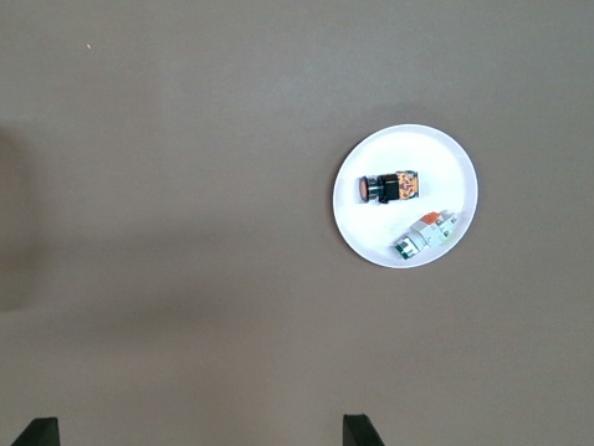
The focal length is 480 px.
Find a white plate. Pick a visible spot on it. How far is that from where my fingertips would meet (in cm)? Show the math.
Where the fingertips would meet: pixel (201, 425), depth ≈ 16.4 cm
White plate: pixel (424, 149), depth ≈ 61.2 cm
Forward = object depth − fingertip depth = 61.2 − 16.4 = 44.8 cm
Right of the fingertips ≈ 25.6 cm
Down from the fingertips ≈ -18.9 cm
Total distance = √(forward² + right² + down²) = √(44.8² + 25.6² + (-18.9)²) = 55.0 cm
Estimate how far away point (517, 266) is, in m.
0.646
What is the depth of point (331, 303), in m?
0.664
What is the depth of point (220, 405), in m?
0.701
